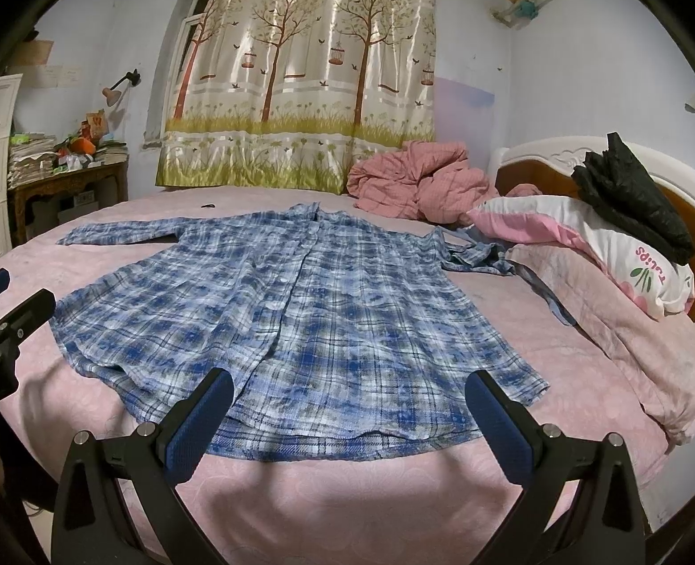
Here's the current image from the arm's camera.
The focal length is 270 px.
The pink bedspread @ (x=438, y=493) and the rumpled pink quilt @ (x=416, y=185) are 110.8 cm apart.
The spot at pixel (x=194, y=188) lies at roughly 133.7 cm from the camera.
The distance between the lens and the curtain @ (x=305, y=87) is 115.5 cm.
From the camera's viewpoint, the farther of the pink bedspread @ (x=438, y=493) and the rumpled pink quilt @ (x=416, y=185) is the rumpled pink quilt.
